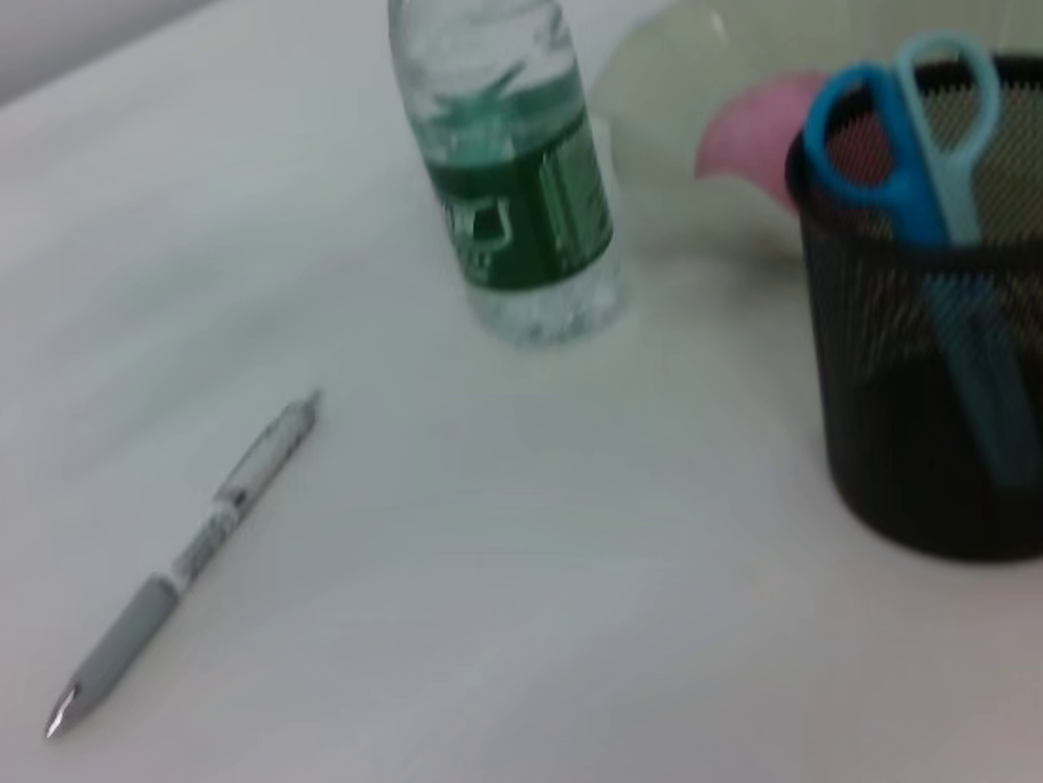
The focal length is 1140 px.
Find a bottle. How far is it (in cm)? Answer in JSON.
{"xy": [515, 161], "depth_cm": 37.5}
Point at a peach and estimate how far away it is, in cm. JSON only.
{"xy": [755, 142], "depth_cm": 39.5}
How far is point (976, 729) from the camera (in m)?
0.272
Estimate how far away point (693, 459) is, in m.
0.364
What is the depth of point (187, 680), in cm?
35.2
